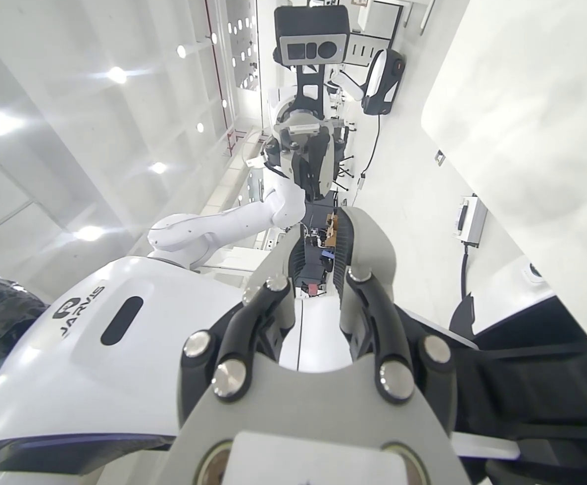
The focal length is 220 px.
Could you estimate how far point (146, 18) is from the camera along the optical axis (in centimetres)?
436.7

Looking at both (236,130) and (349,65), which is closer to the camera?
(349,65)

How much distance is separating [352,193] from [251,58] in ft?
19.248

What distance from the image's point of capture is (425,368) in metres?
0.063

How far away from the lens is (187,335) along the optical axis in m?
0.373

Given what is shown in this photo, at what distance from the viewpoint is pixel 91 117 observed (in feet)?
13.350

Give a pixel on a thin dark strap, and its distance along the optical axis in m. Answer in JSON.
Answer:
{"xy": [301, 329], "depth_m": 0.383}

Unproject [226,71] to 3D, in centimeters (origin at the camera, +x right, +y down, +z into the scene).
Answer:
(-201.1, -529.1, 653.4)

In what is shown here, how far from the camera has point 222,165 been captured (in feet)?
24.502

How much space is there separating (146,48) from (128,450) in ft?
21.559

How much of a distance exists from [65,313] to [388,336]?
459mm

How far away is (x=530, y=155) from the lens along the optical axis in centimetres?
24.0

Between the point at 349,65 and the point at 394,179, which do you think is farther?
the point at 349,65

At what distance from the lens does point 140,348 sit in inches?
13.84

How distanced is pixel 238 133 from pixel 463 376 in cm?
863.8

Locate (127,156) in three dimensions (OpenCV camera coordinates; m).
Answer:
(-3.329, -1.790, 4.725)

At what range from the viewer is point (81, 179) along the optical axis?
4274 millimetres

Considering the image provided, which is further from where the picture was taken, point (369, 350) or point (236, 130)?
point (236, 130)
